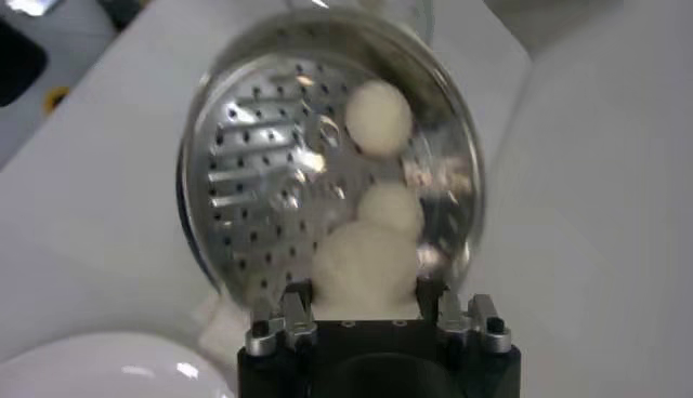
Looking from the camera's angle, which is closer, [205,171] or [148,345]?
[205,171]

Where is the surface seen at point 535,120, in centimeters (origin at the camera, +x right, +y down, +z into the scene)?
(35.5, -16.2, 67.6)

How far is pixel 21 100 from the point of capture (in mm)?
778

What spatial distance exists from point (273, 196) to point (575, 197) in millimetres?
437

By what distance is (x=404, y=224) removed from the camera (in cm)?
35.4

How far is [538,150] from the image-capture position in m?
0.626

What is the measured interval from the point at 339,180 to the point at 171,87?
259mm

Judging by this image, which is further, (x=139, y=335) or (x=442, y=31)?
(x=442, y=31)

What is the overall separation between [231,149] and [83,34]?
2.680ft

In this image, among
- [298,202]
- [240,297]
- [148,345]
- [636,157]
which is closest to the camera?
[240,297]

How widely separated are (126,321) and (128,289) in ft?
0.120

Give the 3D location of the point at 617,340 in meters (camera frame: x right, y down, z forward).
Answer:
(0.287, 0.144, 0.377)

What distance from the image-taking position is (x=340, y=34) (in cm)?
33.9

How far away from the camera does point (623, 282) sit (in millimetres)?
404

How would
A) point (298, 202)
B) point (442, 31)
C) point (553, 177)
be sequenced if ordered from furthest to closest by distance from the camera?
1. point (442, 31)
2. point (553, 177)
3. point (298, 202)

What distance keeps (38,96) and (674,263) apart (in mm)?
1165

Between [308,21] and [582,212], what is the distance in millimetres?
441

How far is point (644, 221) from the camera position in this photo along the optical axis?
0.423m

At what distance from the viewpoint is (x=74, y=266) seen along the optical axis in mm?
389

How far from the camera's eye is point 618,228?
1.451 feet

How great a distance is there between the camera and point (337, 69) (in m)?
0.388

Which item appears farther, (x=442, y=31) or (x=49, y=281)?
(x=442, y=31)

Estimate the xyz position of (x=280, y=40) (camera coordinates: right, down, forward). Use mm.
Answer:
(-63, -153, 329)
